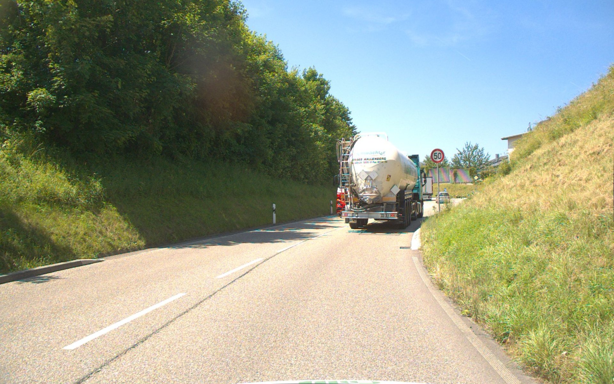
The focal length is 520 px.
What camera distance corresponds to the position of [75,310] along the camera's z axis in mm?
6692

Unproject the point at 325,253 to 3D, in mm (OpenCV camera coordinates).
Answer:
(342, 1602, 13442)

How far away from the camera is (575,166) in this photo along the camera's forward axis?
34.5 feet

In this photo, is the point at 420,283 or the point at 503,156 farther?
the point at 503,156

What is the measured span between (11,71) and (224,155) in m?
15.4

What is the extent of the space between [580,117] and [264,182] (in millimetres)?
20563

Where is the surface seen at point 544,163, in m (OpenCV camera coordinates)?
(6.40, -0.66, 14.20)

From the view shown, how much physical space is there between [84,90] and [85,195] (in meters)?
3.80

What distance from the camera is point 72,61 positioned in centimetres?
1869

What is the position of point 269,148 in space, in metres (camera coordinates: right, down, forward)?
(-3.08, -2.75, 37.47)

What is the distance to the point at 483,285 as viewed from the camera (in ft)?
22.3

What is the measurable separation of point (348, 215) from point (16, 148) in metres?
11.6

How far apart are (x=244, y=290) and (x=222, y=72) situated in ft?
60.4

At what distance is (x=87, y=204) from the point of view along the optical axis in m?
15.1

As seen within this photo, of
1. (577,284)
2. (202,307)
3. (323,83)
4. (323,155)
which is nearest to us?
(577,284)

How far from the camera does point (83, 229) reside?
1375 cm

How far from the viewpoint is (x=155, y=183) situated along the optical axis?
20138 mm

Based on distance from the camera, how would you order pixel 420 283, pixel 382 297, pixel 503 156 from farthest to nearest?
pixel 503 156, pixel 420 283, pixel 382 297

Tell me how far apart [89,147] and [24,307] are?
11.6m

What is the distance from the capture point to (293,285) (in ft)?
28.6

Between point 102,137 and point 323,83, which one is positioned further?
point 323,83

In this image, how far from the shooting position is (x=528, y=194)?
11.1m
